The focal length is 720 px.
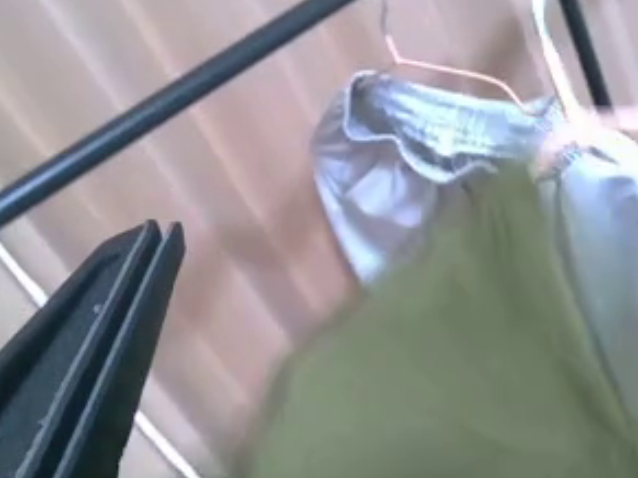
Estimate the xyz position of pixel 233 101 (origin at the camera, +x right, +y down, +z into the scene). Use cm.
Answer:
(-9.1, -15.0, 80.2)

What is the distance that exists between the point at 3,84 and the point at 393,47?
17.46 inches

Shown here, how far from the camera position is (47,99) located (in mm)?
700

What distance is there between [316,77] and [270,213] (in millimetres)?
167

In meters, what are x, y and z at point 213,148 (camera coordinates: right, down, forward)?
(-0.113, -0.099, 0.800)

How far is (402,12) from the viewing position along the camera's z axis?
883mm

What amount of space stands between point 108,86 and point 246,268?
254 mm

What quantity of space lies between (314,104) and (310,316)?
26.5 cm

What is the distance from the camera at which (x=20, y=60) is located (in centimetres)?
68.2

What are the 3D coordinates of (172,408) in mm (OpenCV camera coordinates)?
(-168, 198, 837)

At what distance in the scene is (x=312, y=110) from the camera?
85.2 centimetres

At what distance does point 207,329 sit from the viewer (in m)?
0.842

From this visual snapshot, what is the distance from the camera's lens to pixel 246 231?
33.13 inches

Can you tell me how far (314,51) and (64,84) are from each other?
280 mm

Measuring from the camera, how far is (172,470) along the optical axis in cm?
85.2

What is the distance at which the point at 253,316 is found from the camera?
2.855ft

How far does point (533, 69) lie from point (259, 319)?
529 millimetres

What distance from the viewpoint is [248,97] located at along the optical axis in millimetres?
808
